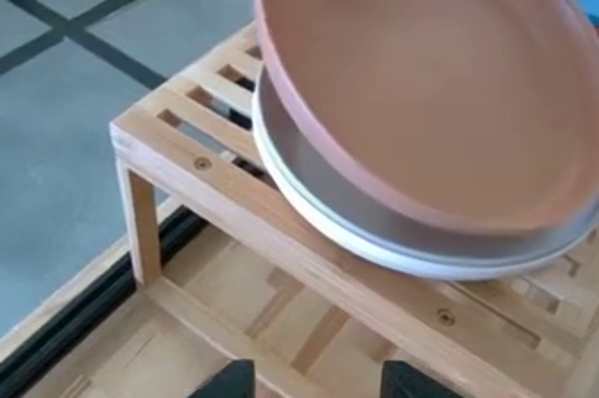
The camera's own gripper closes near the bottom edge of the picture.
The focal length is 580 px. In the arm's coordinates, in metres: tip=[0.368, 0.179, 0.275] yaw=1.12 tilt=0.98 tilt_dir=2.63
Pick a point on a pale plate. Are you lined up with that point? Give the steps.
Pale plate: at (413, 245)
Going straight down, the gripper lands: below the image
Offset right in the image ≈ 0.057 m
Offset up in the image ≈ 0.110 m
Image right, in the arm's axes = (cos(yaw), sin(yaw)) = (cos(1.12), sin(1.12)) = (0.436, 0.900)
Image up, in the arm's axes = (-sin(yaw), cos(yaw)) = (-0.900, 0.436)
Move = offset right · image right + offset up · image up = 0.057 · (0.436, 0.900) + 0.110 · (-0.900, 0.436) = (-0.074, 0.099) m
New position = tip + move = (0.368, 0.179) + (-0.074, 0.099) = (0.294, 0.278) m
Length of the move = √((-0.074)² + 0.099²) = 0.124 m
Lined up (within 0.02 m)? 0.124 ≥ 0.02, so no
